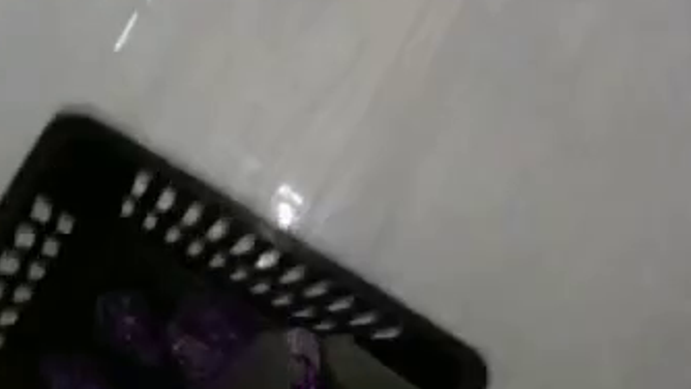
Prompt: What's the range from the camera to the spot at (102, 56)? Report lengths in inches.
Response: about 7 in

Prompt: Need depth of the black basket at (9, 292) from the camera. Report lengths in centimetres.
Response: about 15 cm

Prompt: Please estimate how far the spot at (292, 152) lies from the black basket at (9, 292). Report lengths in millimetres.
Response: about 91 mm

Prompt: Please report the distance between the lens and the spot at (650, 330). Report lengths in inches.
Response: about 9 in

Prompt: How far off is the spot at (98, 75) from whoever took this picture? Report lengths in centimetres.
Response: about 19 cm

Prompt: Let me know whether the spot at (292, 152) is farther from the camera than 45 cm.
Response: no

